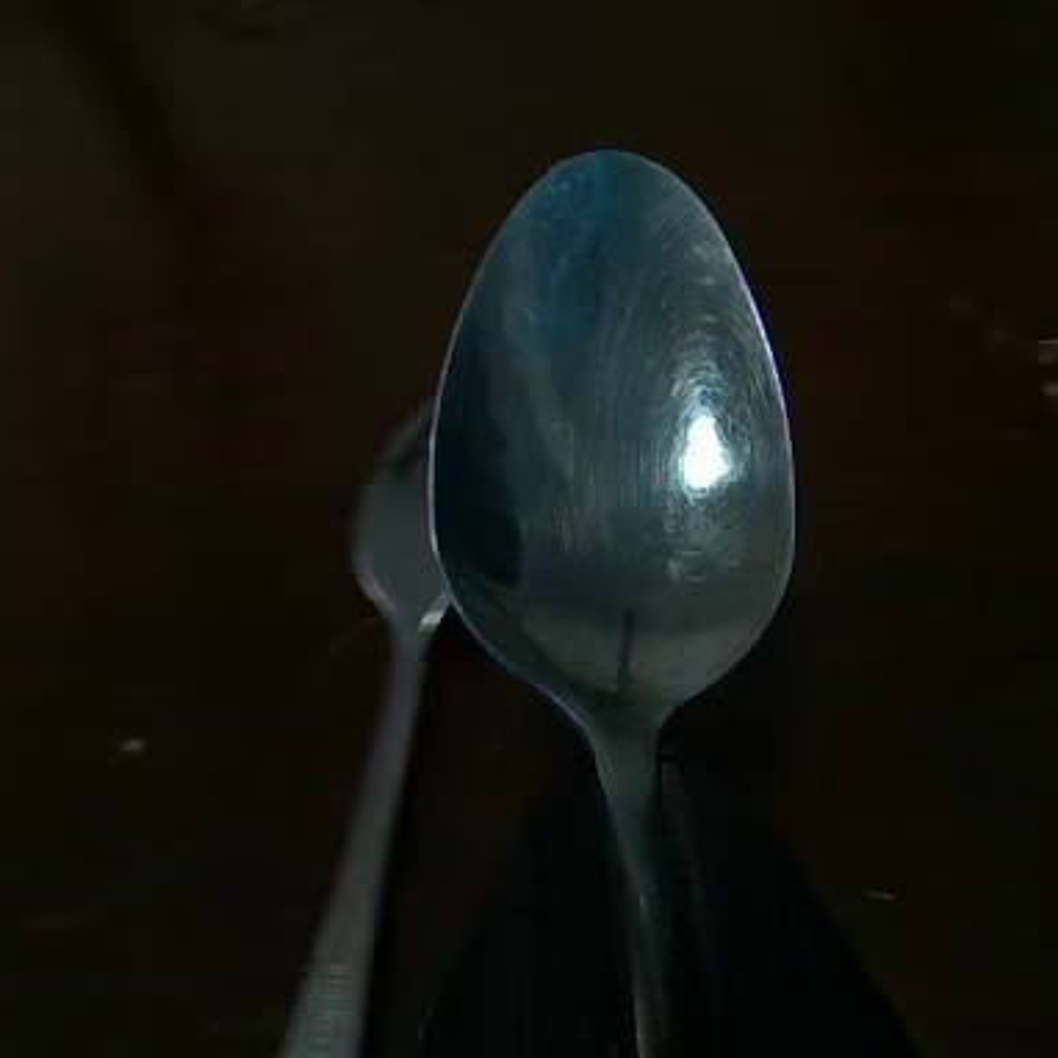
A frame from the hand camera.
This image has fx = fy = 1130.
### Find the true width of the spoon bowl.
Somewhere near 40 millimeters.

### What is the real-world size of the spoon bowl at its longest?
I'd guess 63 millimeters.

